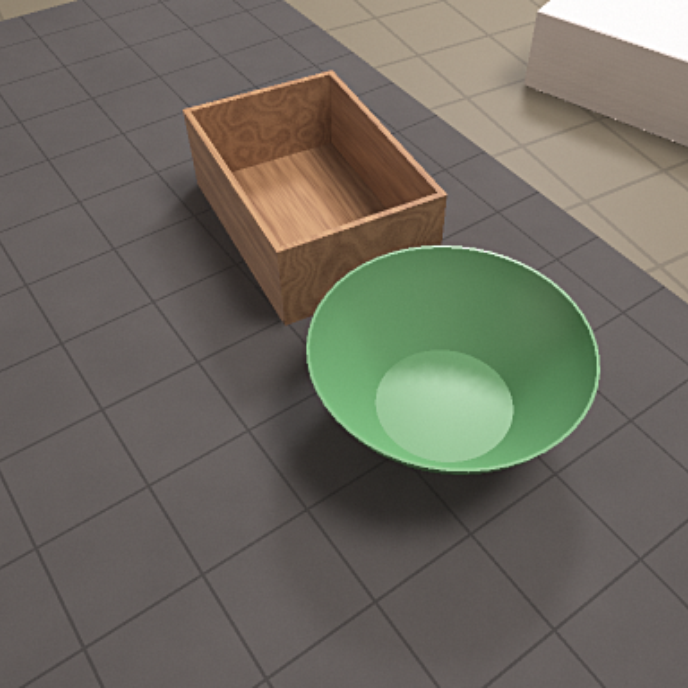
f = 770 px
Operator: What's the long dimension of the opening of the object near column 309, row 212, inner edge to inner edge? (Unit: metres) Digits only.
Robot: 0.110
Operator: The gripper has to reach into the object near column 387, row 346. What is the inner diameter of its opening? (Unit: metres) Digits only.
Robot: 0.108
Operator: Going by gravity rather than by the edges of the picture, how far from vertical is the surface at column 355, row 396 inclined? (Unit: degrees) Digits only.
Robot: 38
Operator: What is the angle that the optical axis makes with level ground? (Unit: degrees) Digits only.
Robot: 50
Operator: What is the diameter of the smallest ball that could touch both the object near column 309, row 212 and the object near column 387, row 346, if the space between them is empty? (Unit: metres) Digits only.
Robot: 0.018
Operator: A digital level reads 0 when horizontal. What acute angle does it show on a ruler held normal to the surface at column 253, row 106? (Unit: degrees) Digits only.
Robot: 0
